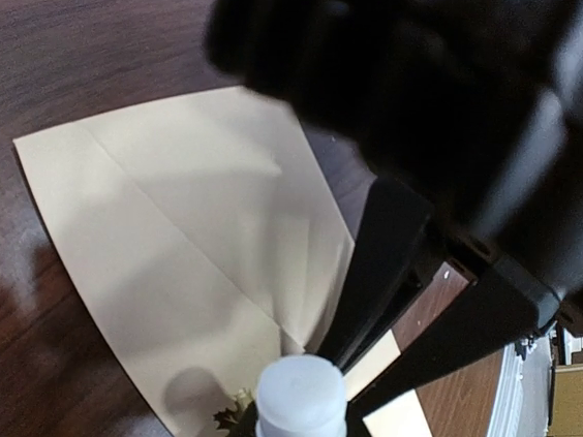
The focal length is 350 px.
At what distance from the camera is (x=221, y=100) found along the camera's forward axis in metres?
0.12

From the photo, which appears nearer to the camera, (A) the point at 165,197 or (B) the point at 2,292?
(B) the point at 2,292

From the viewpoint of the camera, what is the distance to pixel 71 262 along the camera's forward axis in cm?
7.5

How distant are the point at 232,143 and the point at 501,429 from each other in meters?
0.40

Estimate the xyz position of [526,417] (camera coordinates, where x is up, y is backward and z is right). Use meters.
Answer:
(-0.298, -0.383, 0.358)

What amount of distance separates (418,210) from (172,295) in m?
0.07

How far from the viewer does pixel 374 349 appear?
0.495 feet

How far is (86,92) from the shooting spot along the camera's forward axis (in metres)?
0.09

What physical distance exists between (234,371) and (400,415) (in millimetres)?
109

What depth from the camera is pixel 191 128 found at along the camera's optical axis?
11.0 centimetres

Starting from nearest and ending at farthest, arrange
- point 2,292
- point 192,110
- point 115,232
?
point 2,292, point 115,232, point 192,110

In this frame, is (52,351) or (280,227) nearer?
(52,351)

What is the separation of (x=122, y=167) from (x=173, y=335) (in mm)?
49

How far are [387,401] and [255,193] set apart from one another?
0.266 ft

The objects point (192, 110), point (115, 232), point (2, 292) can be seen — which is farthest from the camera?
point (192, 110)

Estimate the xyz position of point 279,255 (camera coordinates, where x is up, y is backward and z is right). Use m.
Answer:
(-0.013, -0.124, -0.004)

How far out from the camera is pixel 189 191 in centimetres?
10.5

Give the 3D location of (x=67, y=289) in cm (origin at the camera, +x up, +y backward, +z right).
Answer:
(-1.7, -7.3, -5.6)

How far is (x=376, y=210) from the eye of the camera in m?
0.09

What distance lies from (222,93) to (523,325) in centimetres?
12.2

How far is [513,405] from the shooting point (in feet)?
1.06

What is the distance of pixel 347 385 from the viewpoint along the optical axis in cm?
13.3
